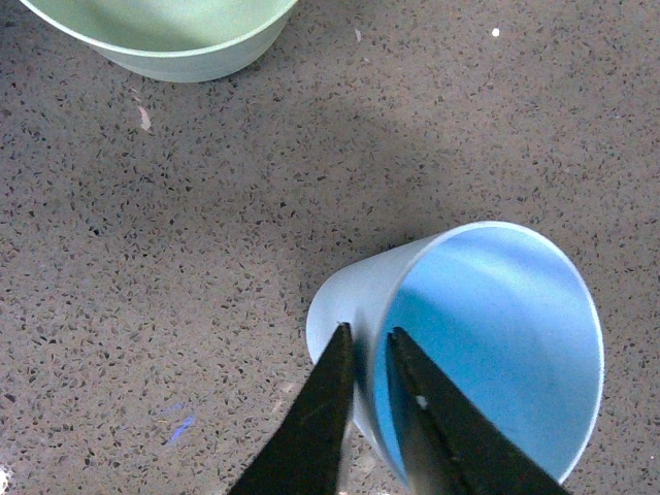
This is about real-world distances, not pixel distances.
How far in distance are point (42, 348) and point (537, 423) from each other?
0.589 feet

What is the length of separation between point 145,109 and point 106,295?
3.14 inches

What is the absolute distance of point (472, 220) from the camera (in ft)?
0.66

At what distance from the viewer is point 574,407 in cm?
11.4

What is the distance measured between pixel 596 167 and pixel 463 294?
5.01 inches

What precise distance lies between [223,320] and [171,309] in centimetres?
2.2

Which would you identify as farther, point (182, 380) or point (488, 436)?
point (182, 380)

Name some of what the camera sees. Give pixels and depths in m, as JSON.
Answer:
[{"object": "mint-green bowl", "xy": [166, 35], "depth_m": 0.176}]

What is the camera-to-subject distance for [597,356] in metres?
0.11

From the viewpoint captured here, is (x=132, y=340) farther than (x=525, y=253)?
Yes

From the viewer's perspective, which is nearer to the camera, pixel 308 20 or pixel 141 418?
pixel 141 418

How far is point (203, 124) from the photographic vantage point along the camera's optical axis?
0.18m

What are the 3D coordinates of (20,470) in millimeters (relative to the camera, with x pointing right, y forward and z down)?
(-119, 157, 83)

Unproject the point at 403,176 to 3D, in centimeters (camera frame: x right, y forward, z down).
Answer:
(3.5, 19.6, -3.6)

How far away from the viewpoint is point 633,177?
0.728 ft

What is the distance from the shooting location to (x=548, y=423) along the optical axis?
0.12m

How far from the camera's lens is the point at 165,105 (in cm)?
17.6

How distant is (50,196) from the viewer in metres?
0.17
